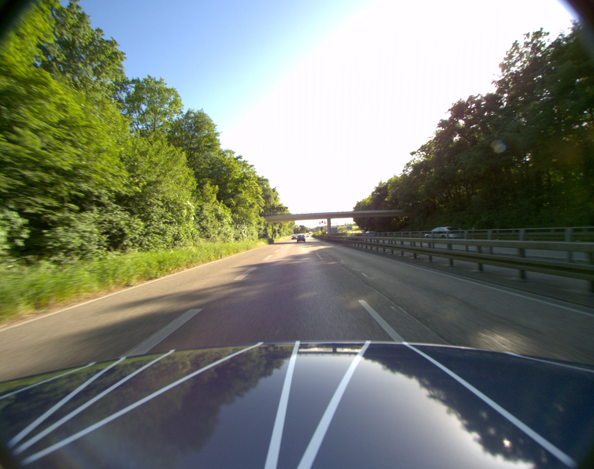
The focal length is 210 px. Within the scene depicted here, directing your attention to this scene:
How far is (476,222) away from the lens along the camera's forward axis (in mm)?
27858

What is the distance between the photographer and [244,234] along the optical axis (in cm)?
2883

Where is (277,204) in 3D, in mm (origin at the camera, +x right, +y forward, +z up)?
(-5700, 57528, 8841)

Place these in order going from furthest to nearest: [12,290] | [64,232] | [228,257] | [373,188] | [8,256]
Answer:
1. [373,188]
2. [228,257]
3. [64,232]
4. [8,256]
5. [12,290]

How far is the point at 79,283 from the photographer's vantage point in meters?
5.56

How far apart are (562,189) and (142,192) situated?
33583mm

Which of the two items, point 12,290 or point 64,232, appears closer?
point 12,290

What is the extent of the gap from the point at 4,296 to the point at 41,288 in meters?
0.84

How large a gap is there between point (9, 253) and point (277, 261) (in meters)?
10.4

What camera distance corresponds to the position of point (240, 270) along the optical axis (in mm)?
10286

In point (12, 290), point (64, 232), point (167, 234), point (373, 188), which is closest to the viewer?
point (12, 290)

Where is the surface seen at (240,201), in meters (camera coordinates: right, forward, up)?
(-8.24, 29.77, 4.99)

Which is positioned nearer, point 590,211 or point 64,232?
point 64,232

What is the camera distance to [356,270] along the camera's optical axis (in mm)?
9175

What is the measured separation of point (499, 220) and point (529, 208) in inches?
127

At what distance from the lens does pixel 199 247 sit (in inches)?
599

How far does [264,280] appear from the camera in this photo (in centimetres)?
775

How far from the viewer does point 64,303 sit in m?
5.06

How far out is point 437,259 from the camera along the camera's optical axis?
8.56 metres

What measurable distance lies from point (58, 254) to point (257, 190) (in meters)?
25.3

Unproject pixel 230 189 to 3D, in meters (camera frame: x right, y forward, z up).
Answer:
(-9.75, 30.03, 6.87)

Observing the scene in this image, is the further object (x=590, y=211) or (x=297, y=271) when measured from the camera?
(x=590, y=211)

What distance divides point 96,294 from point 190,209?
32.6 ft
